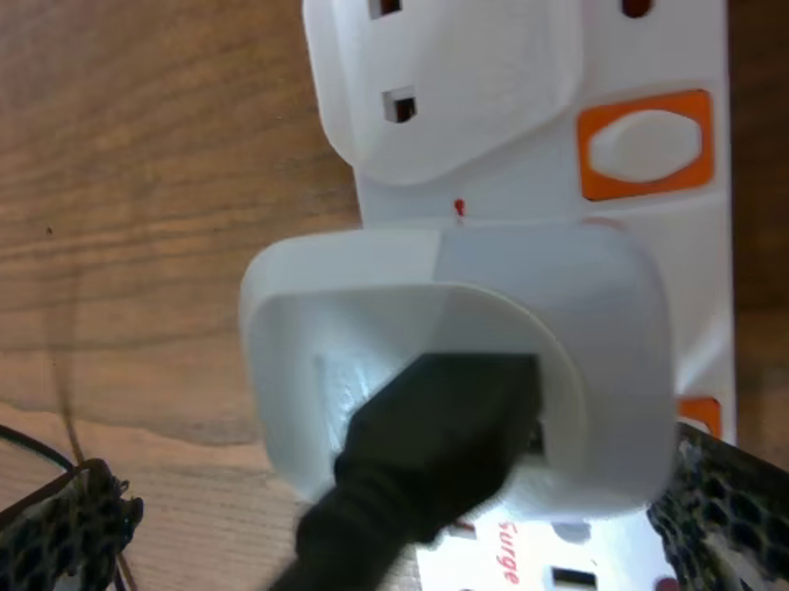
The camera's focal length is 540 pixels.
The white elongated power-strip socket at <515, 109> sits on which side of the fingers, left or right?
right
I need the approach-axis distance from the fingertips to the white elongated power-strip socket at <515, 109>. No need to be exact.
about 0.02 m
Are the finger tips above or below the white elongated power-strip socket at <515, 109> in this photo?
below
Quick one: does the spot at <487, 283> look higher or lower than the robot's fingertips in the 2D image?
higher
